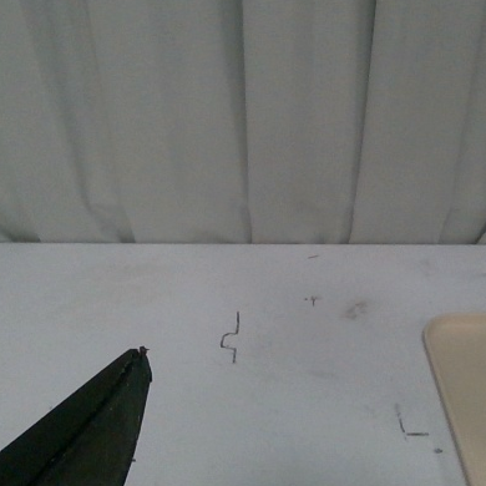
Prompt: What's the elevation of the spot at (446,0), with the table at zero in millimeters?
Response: 281

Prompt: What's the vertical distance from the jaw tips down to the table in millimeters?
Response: 253

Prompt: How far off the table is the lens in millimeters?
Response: 323

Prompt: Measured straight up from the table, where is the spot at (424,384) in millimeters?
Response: 0

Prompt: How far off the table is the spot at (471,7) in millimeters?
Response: 276

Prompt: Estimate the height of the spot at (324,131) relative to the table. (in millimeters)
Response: 156

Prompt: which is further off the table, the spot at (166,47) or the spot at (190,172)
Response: spot at (166,47)

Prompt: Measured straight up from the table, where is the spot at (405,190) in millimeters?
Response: 83

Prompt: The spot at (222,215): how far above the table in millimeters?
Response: 47

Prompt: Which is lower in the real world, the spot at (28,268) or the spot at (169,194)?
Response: spot at (28,268)

